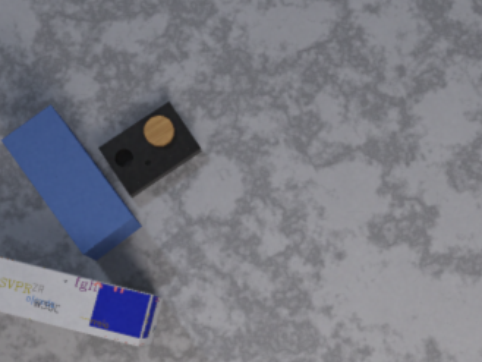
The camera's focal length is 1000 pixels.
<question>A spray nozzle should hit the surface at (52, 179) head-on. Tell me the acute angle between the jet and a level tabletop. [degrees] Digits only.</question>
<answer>90</answer>
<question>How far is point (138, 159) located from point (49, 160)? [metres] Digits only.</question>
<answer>0.08</answer>
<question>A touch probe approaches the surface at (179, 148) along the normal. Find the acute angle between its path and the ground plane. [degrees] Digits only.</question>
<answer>89</answer>
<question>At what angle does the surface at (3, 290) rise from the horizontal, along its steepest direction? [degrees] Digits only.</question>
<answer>0</answer>
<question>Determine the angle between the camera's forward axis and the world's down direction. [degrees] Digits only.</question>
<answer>8</answer>
